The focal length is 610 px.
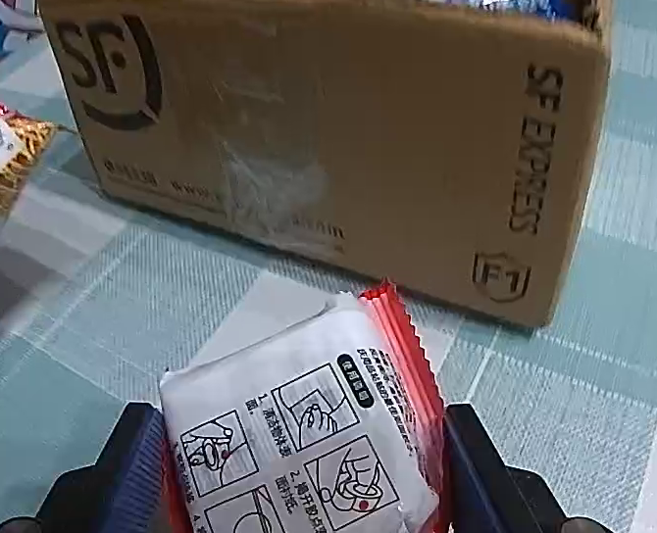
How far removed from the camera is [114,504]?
0.079 metres

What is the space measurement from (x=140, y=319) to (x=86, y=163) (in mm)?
126

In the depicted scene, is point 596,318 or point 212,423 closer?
point 212,423

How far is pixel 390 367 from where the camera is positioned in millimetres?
105

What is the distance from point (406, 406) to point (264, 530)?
0.031 metres

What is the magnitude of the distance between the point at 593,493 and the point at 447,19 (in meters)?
0.134

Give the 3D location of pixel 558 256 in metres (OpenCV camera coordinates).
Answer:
(0.066, -0.003, 0.163)

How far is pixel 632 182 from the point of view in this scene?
9.65 inches

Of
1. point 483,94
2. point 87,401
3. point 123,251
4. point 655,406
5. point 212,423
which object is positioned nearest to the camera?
point 212,423

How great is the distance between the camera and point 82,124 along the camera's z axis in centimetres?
23.6

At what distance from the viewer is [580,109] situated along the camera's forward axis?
0.129 m

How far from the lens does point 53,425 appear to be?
186 mm

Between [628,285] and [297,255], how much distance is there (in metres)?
0.127

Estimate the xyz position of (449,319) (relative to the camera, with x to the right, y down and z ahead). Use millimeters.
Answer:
(41, 18, 203)

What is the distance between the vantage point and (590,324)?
19.6cm

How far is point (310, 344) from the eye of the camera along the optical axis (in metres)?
0.107

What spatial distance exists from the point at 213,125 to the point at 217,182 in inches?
1.06

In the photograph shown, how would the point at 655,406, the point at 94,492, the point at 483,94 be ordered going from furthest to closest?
the point at 655,406 > the point at 483,94 > the point at 94,492

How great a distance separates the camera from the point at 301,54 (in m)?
0.157

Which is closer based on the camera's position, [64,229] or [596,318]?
[596,318]

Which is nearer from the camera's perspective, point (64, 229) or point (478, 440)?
point (478, 440)

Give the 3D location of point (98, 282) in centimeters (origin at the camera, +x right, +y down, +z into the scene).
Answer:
(-9.4, 0.7, 23.3)

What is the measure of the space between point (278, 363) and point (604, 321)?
140 mm
